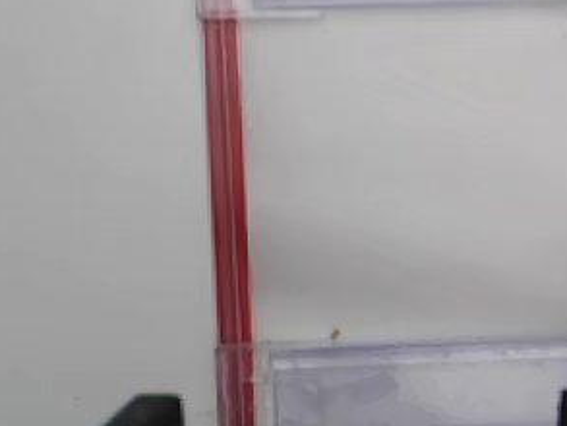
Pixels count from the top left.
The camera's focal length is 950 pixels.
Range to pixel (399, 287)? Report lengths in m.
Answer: 0.291 m.
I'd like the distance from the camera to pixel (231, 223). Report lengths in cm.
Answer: 29.3 cm.
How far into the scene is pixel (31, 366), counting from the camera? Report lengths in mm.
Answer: 303 mm.
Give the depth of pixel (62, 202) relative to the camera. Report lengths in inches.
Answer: 11.7 in.
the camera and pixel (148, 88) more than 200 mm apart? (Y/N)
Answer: Y.
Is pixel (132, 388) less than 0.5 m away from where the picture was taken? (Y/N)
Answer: Y.
